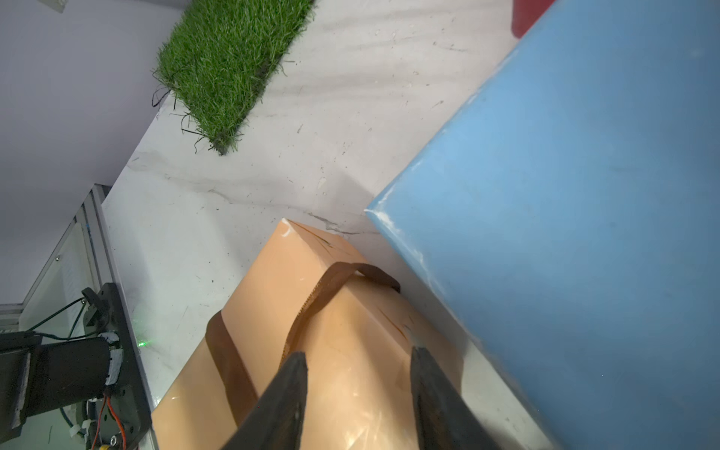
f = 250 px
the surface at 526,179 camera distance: 3.6 inches
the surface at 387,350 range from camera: 4.5 inches
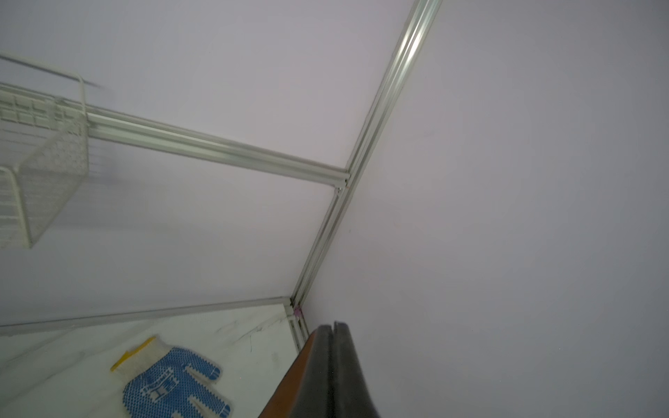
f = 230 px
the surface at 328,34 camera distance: 15.5 inches
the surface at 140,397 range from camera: 15.5 inches
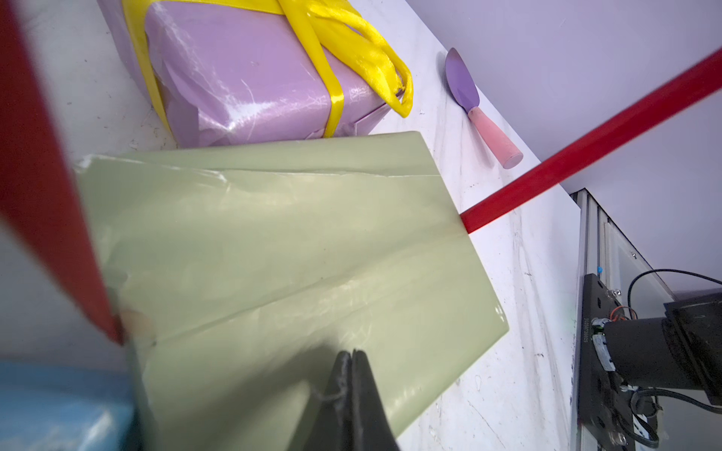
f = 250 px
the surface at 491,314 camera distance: 5.8 inches
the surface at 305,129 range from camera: 5.2 inches
